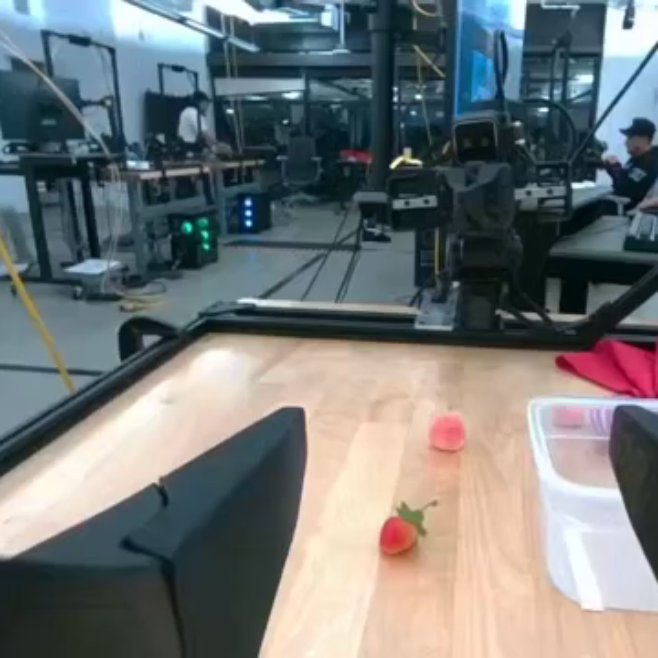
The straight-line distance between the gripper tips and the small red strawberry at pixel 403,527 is 29.3cm.
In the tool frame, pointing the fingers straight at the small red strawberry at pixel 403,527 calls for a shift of 1.6cm to the left and 19.2cm down.
